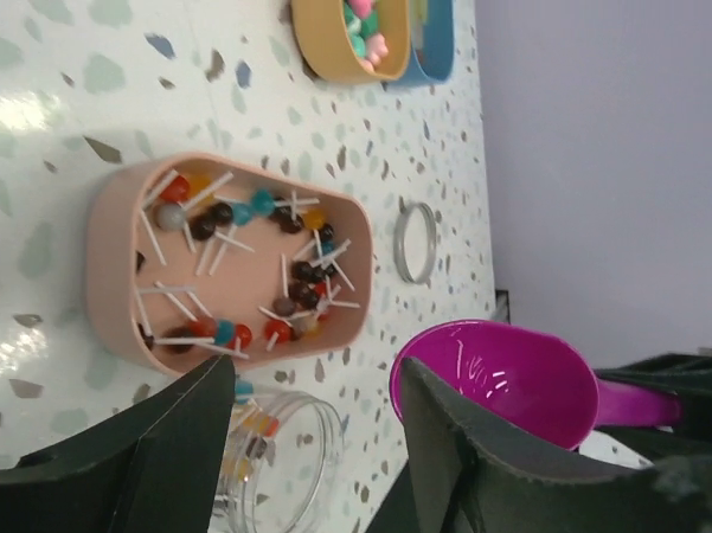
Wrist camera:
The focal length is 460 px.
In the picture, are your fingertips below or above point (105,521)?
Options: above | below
above
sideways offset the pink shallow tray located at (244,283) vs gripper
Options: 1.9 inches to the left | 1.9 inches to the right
1.9 inches to the left
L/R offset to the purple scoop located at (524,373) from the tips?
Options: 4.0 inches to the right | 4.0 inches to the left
4.0 inches to the right
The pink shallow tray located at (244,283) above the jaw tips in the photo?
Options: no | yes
yes
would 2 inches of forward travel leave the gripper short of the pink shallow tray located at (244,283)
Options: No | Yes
Yes
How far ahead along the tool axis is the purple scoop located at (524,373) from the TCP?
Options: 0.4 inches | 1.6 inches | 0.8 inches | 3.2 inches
1.6 inches
